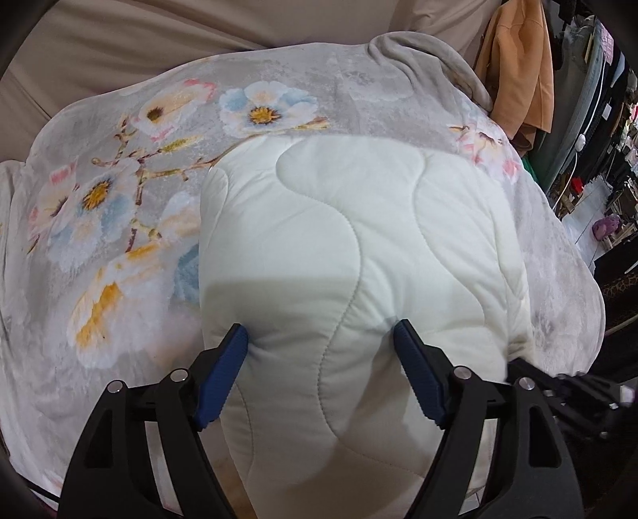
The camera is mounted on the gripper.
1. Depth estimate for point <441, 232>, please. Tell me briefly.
Approximately 0.131 m.
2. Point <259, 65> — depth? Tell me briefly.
Estimated at 0.394 m.
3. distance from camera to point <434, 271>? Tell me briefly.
0.122 m or so.
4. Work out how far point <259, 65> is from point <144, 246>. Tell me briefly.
0.437 m or so.
